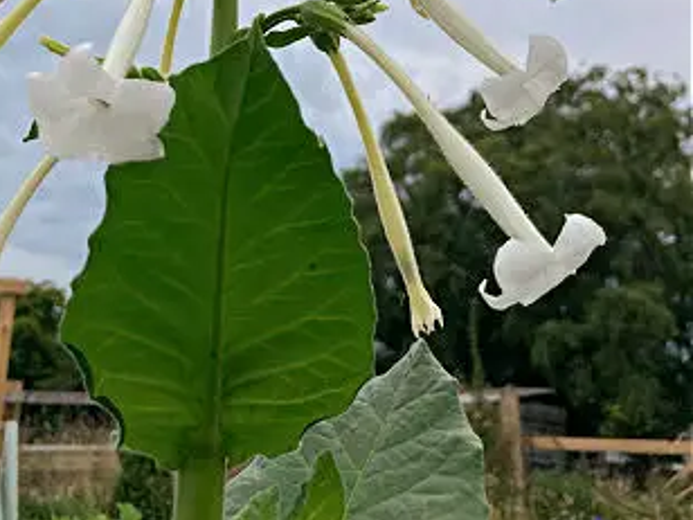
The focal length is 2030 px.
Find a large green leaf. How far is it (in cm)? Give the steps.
Position in the image: (226, 273)
Edges: (208, 453), (253, 30)
Size in pixels = √((253 - 208)² + (453 - 30)²) = 425 px
Physical size ≈ 11.0 cm
Depth = focal length · physical size / size in pixels = 2030 · 11.0 / 425 = 52.5 cm
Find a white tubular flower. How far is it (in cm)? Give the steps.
Position in the image: (498, 201)
Edges: (354, 25), (559, 282)
Size in pixels = √((559 - 354)² + (282 - 25)²) = 329 px
Physical size ≈ 9.4 cm
Depth = focal length · physical size / size in pixels = 2030 · 9.4 / 329 = 58.0 cm
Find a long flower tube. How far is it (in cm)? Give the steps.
Position in the image: (390, 208)
Edges: (336, 48), (428, 332)
Size in pixels = √((428 - 336)² + (332 - 48)²) = 299 px
Physical size ≈ 9.4 cm
Depth = focal length · physical size / size in pixels = 2030 · 9.4 / 299 = 63.8 cm
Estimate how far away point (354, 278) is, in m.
0.524
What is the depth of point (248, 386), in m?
0.541
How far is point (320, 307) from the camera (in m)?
0.530
